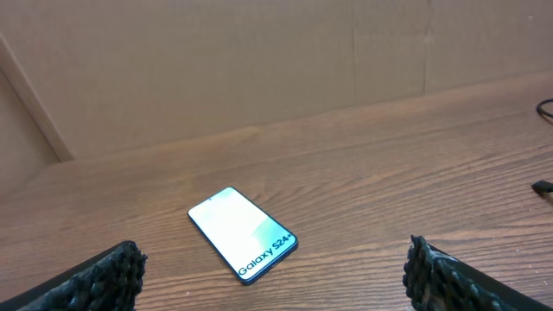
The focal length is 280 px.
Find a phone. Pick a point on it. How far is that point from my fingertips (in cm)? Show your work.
Where the fingertips would meet: at (274, 255), depth ≈ 9.5 cm
Phone: at (248, 238), depth ≈ 32.5 cm
Forward = object depth - fingertip depth = 32.5 - 9.5 = 23.0 cm
Right of the fingertips ≈ -3.2 cm
Down from the fingertips ≈ 6.1 cm
Straight-line distance = √(forward² + right² + down²) = √(23.0² + (-3.2)² + 6.1²) = 24.0 cm
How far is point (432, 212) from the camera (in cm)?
31.5
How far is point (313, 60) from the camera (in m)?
0.57
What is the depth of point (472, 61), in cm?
57.8
